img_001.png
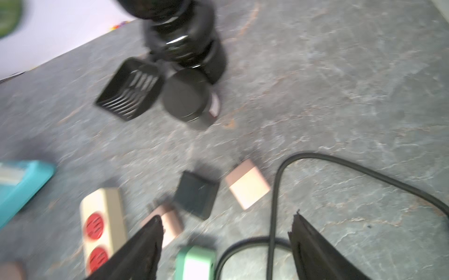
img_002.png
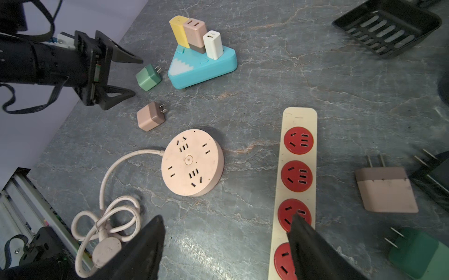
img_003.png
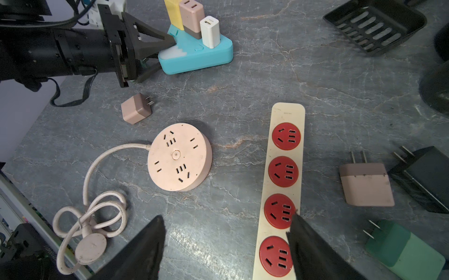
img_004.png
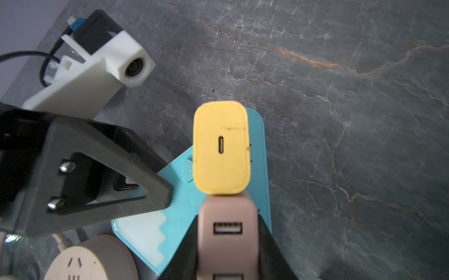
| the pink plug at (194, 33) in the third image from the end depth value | 27.9 centimetres |
